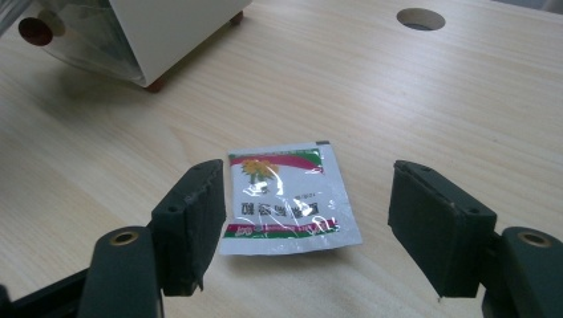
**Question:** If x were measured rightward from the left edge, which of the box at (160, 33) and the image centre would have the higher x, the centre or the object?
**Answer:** the centre

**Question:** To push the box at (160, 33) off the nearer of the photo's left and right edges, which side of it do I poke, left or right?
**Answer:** right

